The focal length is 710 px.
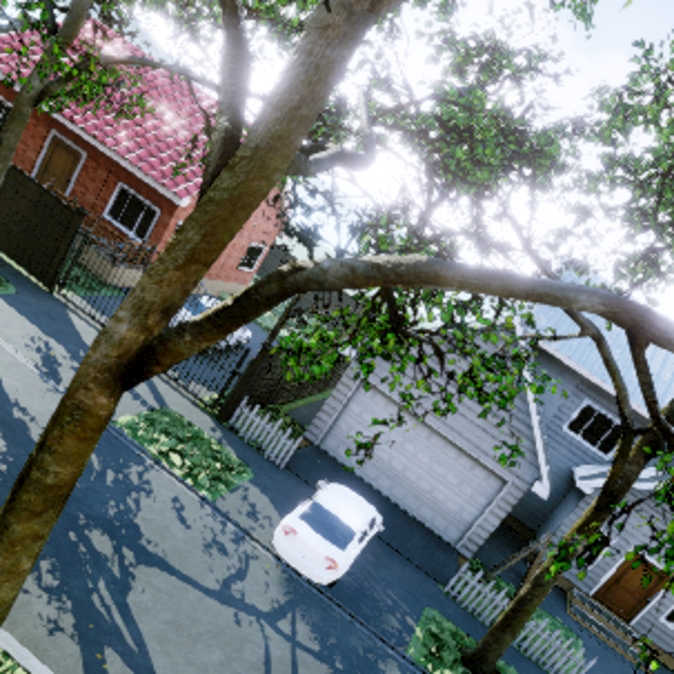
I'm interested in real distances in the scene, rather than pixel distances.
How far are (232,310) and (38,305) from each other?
15781 millimetres

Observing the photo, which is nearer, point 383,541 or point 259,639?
point 259,639

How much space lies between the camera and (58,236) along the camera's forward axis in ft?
68.9

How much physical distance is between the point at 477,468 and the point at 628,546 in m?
7.47

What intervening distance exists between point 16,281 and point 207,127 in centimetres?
704

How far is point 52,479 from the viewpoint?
19.7 feet

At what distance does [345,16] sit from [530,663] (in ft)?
54.3

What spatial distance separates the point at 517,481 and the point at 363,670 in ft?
27.3

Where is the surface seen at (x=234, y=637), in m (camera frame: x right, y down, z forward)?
(-1.75, 5.16, 11.44)

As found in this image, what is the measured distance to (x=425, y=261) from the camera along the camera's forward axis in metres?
5.53

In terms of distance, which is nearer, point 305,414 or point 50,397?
point 50,397

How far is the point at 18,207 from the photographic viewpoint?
21.3 metres

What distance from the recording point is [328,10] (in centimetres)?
545

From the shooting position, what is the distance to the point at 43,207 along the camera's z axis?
21104 mm

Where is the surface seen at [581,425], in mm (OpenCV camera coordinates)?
(8951, 3434, 26734)

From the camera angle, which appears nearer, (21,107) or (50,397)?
(50,397)

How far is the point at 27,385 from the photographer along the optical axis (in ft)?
50.4

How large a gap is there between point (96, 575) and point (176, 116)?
71.6 feet

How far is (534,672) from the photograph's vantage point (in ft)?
55.6

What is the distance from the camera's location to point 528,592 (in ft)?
49.0

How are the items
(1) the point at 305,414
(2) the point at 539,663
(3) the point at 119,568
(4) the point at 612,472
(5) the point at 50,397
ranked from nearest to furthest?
(3) the point at 119,568 < (4) the point at 612,472 < (5) the point at 50,397 < (2) the point at 539,663 < (1) the point at 305,414

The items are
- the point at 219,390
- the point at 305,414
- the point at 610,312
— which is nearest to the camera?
the point at 610,312

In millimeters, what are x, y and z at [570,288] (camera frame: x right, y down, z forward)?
(1667, -305, 5415)
